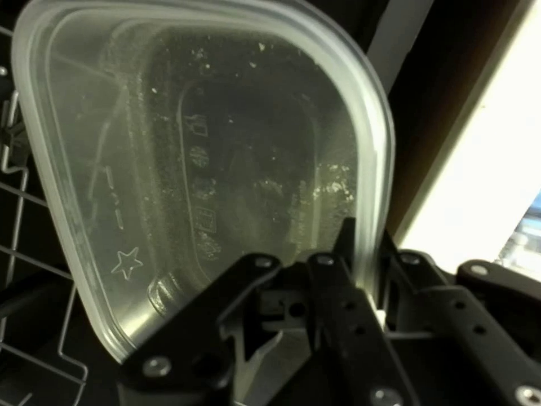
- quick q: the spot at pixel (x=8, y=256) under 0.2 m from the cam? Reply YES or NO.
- NO.
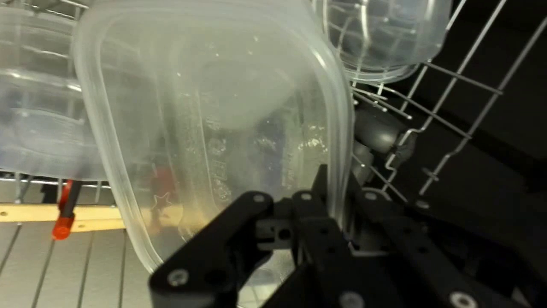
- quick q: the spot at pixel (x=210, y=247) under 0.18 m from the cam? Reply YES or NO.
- YES.
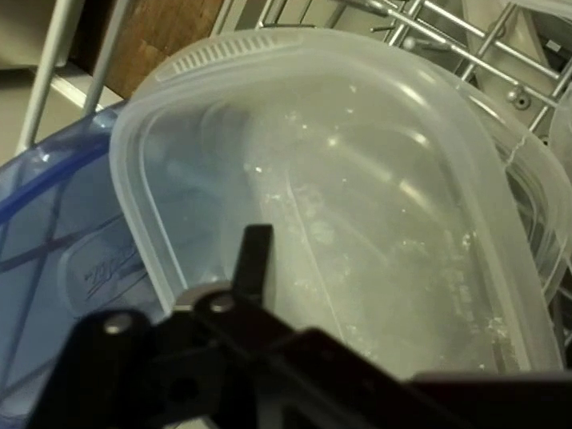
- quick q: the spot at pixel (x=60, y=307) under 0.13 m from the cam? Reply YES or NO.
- NO.
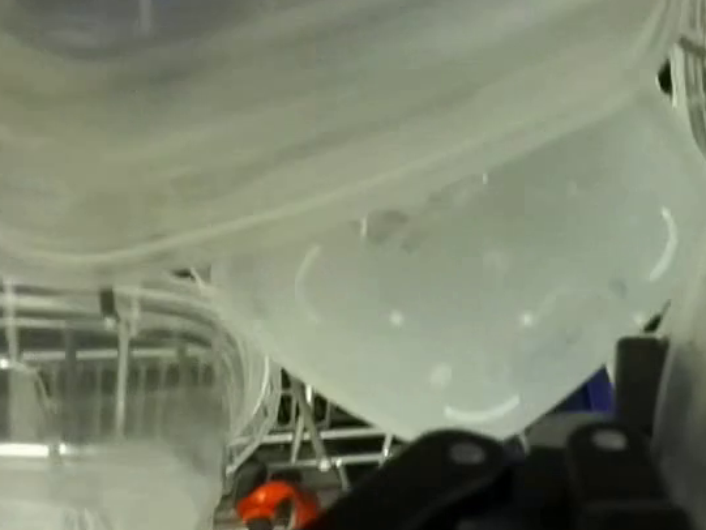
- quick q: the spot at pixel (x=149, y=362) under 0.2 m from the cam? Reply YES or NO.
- NO.
